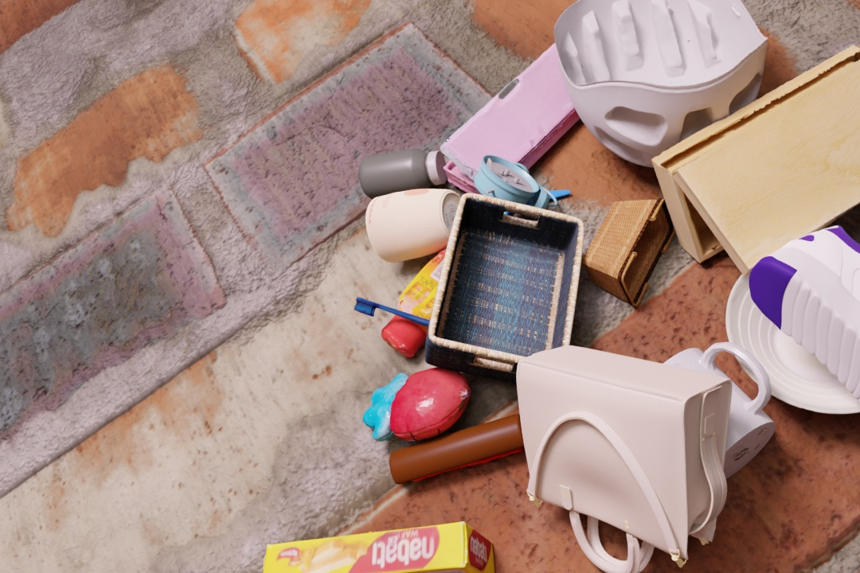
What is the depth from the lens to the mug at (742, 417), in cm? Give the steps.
Edge pixels: (684, 349), (746, 464)
True size parallel to the image plane ≈ 12.0 cm
Apparent size = √((746 − 684)² + (464 − 349)²) = 131 px
Focal length ≈ 730 px
Distance from the camera = focal length × true size ÷ apparent size = 730 × 12.0 ÷ 131 = 66.9 cm
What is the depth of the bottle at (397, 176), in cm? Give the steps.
Edge pixels: (358, 178), (445, 162)
True size parallel to the image plane ≈ 11.7 cm
Apparent size = √((445 − 358)² + (178 − 162)²) = 88 px
Distance from the camera = focal length × true size ÷ apparent size = 730 × 11.7 ÷ 88 = 97.1 cm
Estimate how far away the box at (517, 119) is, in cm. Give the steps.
Edge pixels: (449, 181), (563, 77)
True size parallel to the image plane ≈ 19.9 cm
Apparent size = √((563 − 449)² + (181 − 77)²) = 154 px
Distance from the camera = focal length × true size ÷ apparent size = 730 × 19.9 ÷ 154 = 94.3 cm
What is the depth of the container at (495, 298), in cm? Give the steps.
Edge pixels: (530, 205), (491, 378)
True size parallel to the image plane ≈ 19.2 cm
Apparent size = √((530 − 491)² + (378 − 205)²) = 177 px
Distance from the camera = focal length × true size ÷ apparent size = 730 × 19.2 ÷ 177 = 79.2 cm
